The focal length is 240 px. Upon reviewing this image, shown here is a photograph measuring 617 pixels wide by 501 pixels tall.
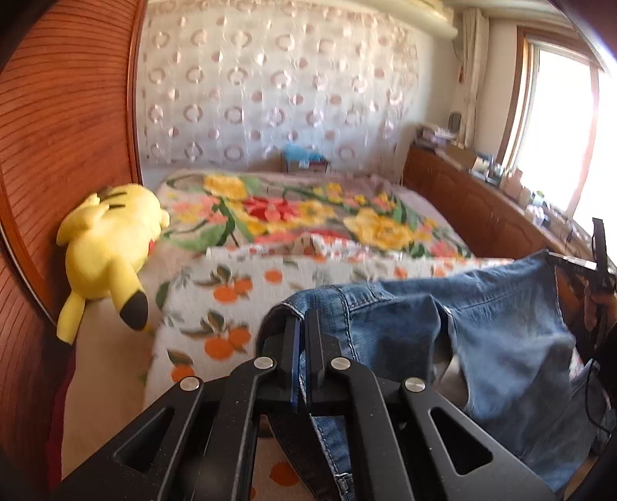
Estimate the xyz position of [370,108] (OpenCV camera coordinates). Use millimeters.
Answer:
(538, -1215, 1580)

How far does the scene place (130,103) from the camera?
1.893 ft

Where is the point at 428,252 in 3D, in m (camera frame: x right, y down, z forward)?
(0.491, -0.029, 0.847)

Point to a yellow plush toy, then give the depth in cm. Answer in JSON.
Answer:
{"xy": [108, 247], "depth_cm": 35.4}

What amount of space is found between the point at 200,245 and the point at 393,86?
1909 millimetres

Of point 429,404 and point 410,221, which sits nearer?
point 429,404

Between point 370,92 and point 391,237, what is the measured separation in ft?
4.559

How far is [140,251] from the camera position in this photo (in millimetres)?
430

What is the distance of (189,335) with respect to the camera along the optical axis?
0.624ft

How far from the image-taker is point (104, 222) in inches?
14.72

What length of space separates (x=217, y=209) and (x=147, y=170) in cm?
132.5

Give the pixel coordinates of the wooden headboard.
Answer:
(58,154)

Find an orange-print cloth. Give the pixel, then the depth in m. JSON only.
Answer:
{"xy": [231, 285], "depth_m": 0.244}

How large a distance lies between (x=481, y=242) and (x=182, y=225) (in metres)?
1.677

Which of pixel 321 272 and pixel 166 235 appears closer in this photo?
pixel 321 272

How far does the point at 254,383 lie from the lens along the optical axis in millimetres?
66

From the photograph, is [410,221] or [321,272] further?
[410,221]

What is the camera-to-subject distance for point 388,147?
5.944 feet

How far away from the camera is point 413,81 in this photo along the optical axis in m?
1.442

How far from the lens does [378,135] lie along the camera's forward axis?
1.731 m
